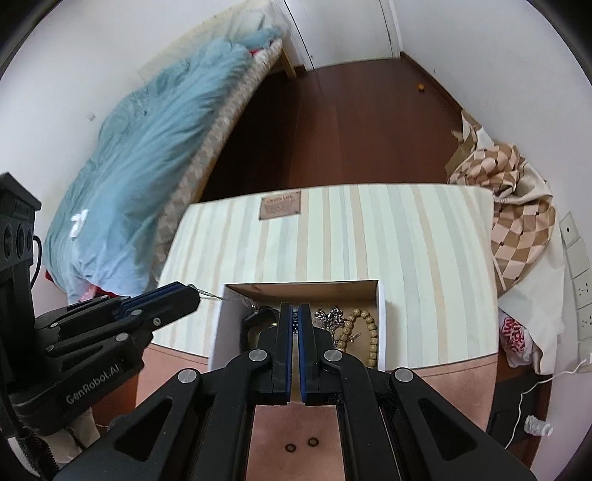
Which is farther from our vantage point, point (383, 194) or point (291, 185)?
point (291, 185)

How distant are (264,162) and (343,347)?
1.112m

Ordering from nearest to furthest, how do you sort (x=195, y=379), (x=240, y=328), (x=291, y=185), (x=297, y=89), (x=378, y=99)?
1. (x=195, y=379)
2. (x=240, y=328)
3. (x=291, y=185)
4. (x=378, y=99)
5. (x=297, y=89)

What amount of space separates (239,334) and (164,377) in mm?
199

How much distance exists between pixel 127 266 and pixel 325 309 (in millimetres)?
405

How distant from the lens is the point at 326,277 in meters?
0.295

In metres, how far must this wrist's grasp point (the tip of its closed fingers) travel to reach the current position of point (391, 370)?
0.172

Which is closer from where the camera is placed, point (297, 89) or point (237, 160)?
point (237, 160)

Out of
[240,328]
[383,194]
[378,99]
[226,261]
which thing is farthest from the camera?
[378,99]

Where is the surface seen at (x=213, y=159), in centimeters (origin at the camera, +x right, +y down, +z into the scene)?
(-25.5, -29.0, 64.8)

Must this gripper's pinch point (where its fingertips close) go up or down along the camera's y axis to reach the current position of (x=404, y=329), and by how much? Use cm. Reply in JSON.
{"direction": "down", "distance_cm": 5.4}

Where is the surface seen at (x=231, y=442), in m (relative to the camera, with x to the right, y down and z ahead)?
(-0.016, 0.048, 0.040)

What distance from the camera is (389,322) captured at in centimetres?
24.3

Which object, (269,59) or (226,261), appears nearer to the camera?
(226,261)

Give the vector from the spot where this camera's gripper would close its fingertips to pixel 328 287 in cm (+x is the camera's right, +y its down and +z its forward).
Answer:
(3.3, 0.0, 9.9)

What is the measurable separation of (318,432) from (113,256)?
18.95 inches

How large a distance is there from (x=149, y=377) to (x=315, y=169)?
1004 mm

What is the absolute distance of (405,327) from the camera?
23.3 centimetres

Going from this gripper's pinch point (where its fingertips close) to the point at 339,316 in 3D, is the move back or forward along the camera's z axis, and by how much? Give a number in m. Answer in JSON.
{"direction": "forward", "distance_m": 0.133}

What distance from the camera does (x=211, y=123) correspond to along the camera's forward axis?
638mm

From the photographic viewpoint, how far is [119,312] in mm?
115

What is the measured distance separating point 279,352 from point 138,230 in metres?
0.469

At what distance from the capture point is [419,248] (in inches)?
10.48

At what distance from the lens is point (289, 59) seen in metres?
1.532

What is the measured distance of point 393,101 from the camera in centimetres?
108.5

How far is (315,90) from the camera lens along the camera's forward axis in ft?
4.621

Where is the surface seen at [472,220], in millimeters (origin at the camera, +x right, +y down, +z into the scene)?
(255, -44, 251)
